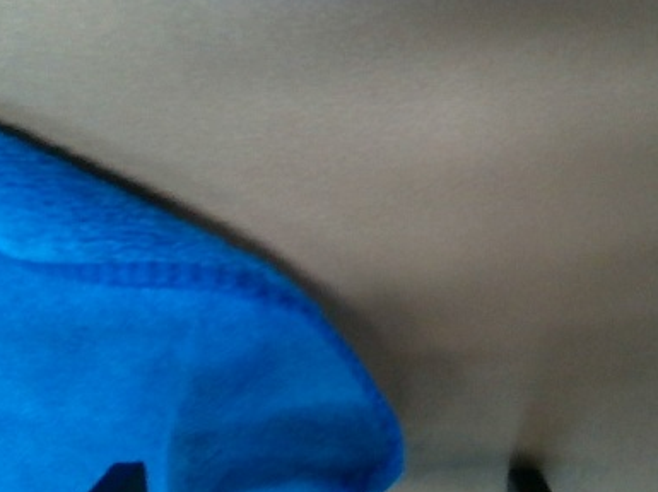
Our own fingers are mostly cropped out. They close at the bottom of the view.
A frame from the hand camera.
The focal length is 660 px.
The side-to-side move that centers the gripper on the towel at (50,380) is 7 cm to the left.
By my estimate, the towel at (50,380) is 17 cm from the camera.
